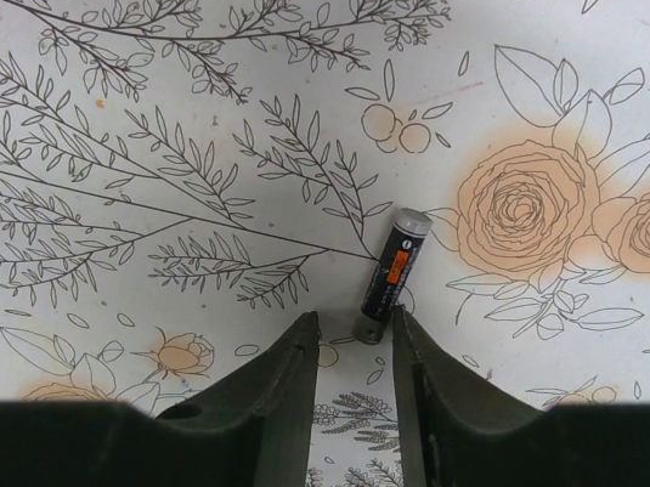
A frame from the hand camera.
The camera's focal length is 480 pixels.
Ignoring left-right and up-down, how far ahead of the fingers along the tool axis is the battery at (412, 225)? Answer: about 12 mm
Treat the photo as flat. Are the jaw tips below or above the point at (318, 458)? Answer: above
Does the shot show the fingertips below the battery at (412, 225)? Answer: yes
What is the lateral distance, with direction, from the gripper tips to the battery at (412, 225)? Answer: 16 mm right
